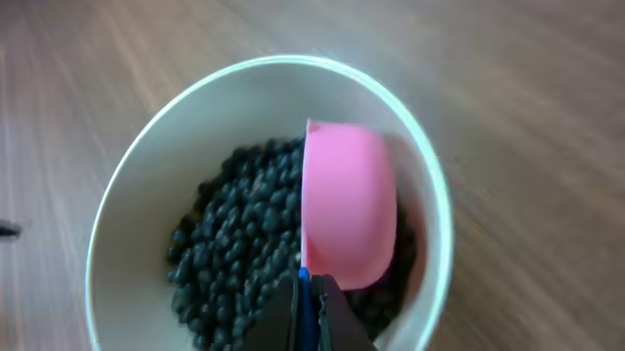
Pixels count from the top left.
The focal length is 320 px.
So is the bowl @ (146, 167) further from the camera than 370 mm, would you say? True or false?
false
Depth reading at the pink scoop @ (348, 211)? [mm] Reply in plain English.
Depth: 117 mm.
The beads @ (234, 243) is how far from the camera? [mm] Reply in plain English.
Roughly 183 mm.
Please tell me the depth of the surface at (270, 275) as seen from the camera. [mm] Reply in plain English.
Somewhere near 170 mm.
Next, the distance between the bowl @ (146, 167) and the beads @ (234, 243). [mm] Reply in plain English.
67 mm
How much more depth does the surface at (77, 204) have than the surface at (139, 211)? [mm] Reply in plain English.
The gap is 139 mm.
